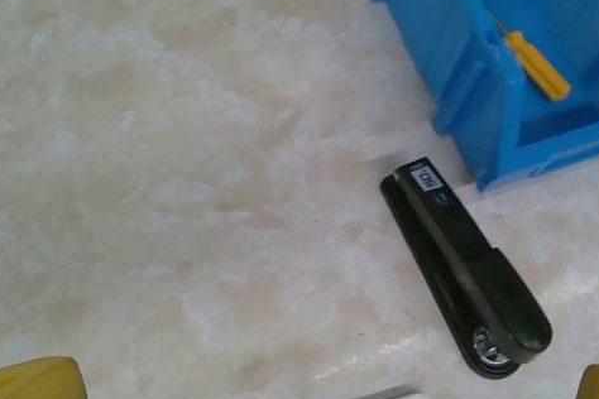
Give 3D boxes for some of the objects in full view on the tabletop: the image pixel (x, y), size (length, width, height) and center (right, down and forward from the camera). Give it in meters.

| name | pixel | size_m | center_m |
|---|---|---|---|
| black stapler | [497, 325] | [0.154, 0.037, 0.064] | [0.104, 0.042, 0.320] |

